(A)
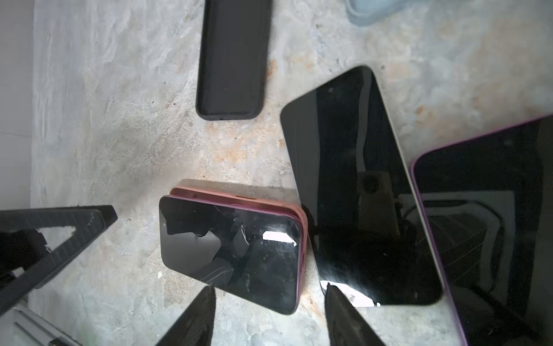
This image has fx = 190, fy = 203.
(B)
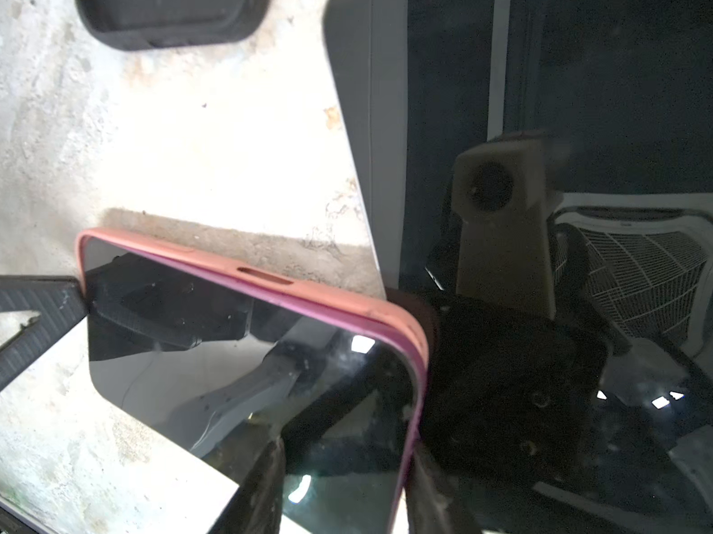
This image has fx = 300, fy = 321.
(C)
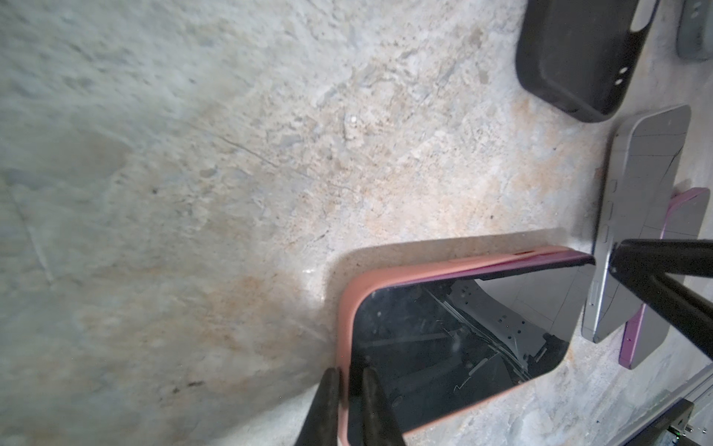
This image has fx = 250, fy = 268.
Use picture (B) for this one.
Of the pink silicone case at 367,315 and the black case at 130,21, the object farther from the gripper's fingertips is the black case.
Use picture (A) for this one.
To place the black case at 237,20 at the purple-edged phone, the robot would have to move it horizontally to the right in the image.
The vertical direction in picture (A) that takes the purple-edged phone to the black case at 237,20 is up.
